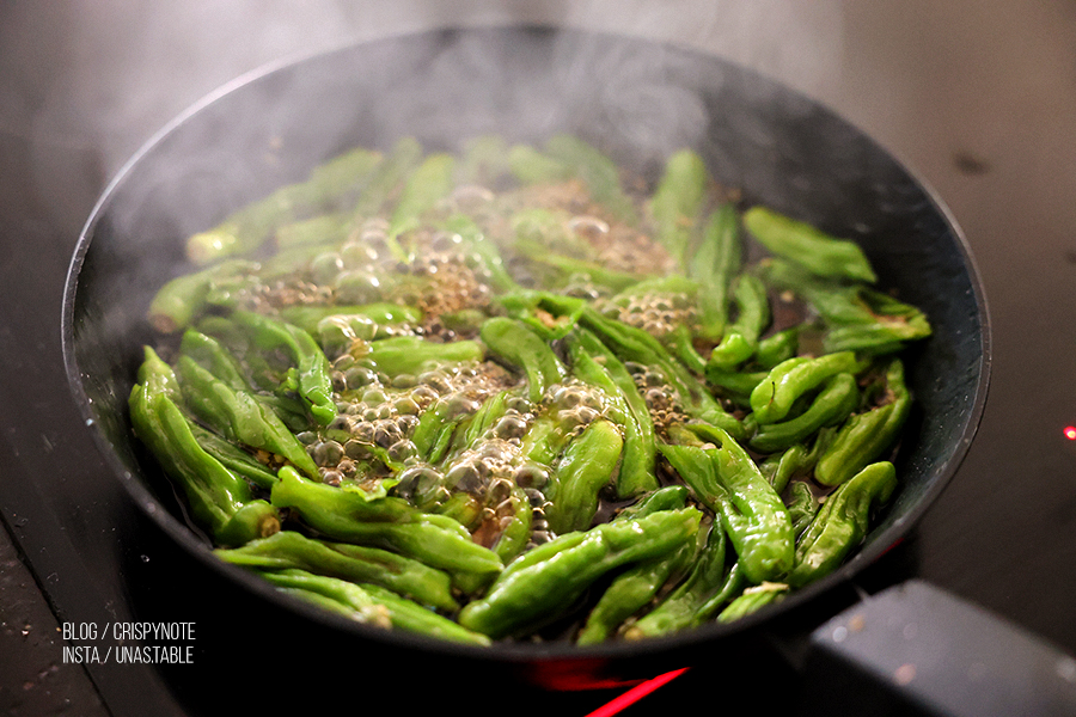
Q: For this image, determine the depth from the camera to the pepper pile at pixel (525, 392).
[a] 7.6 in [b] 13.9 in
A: [b] 13.9 in
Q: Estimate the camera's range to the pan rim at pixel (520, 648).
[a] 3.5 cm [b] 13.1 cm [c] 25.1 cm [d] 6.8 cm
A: [c] 25.1 cm
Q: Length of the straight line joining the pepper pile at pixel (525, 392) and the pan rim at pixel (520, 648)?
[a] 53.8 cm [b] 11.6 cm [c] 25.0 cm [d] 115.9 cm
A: [b] 11.6 cm
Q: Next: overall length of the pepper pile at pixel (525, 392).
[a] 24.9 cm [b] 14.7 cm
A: [a] 24.9 cm
